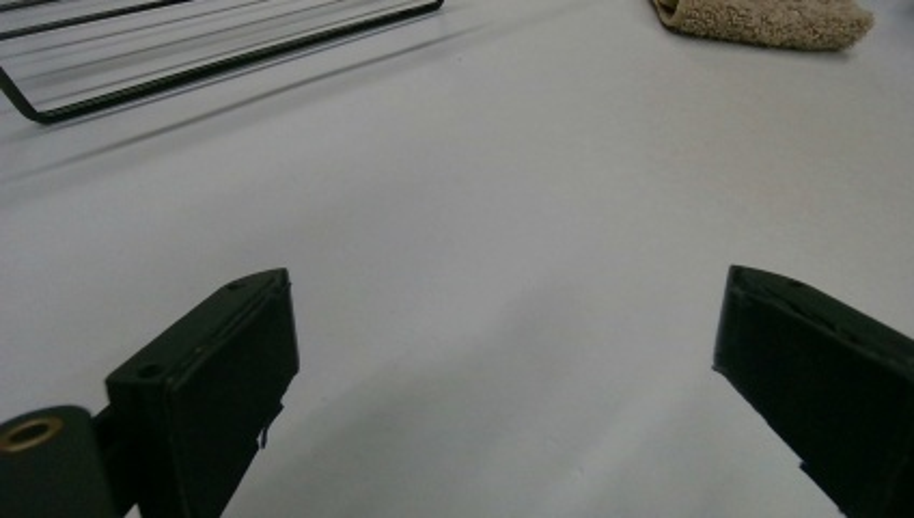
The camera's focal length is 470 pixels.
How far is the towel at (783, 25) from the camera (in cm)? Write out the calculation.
True size ≈ 12.8 cm
Edges: (665, 25), (871, 25)
Size in pixels = 871 - 665 = 206 px
Distance from the camera = focal length · true size / size in pixels = 470 · 12.8 / 206 = 29.2 cm
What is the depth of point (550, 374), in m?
0.141
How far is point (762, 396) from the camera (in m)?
0.080
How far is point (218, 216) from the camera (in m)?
0.162
